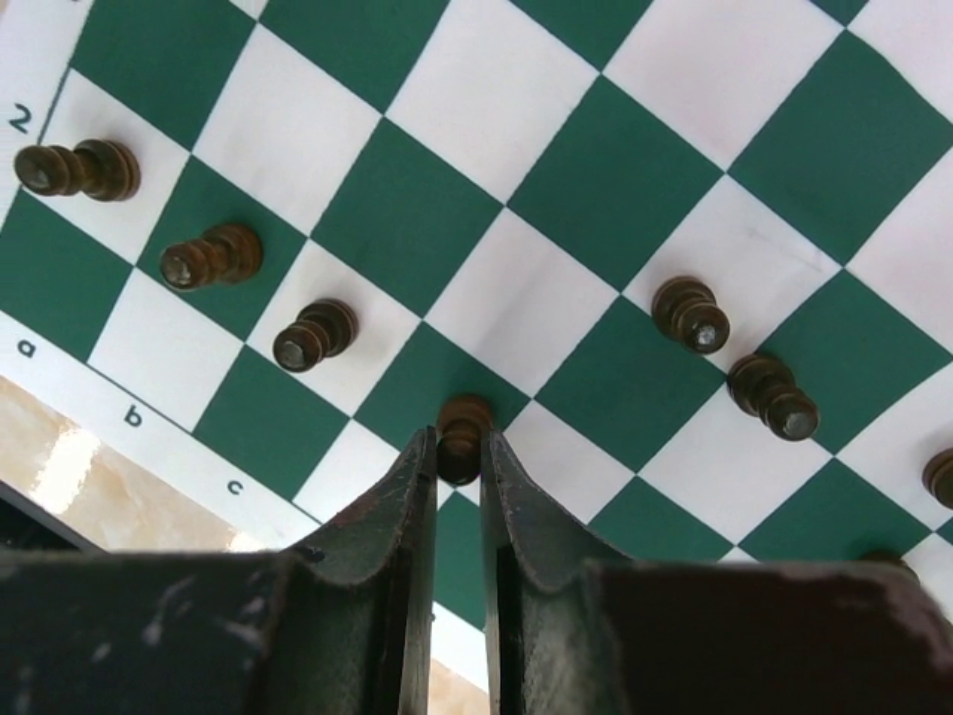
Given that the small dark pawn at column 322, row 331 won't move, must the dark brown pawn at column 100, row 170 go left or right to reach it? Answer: Right.
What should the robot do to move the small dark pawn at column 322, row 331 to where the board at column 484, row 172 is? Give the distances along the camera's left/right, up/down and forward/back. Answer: 39 mm right, 39 mm up, 2 mm forward.
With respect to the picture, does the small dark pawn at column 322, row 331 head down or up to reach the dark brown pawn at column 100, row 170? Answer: Up.
